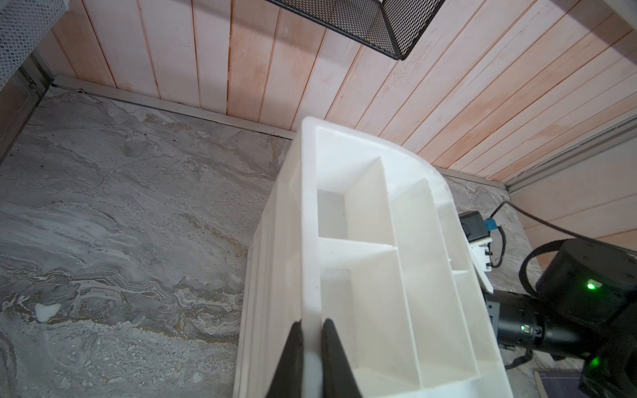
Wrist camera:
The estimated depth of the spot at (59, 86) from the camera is 357mm.
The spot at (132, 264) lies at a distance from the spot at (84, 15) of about 331mm.
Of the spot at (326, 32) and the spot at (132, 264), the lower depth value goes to the spot at (132, 264).
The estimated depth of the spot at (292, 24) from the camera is 337mm.
